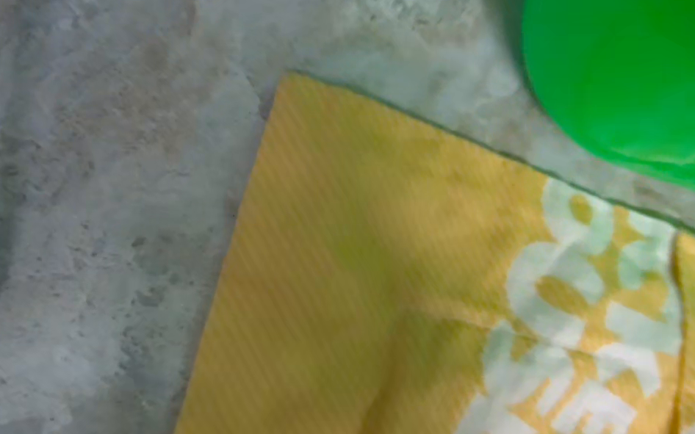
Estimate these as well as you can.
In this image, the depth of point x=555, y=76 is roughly 131 mm.
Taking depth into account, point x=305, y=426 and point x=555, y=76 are 106 mm apart.
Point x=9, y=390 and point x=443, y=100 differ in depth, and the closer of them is point x=9, y=390.
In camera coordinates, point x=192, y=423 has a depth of 113 mm.
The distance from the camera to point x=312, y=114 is 129 mm.
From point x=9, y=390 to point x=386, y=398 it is 85 mm.
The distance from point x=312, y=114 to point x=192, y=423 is 76 mm.
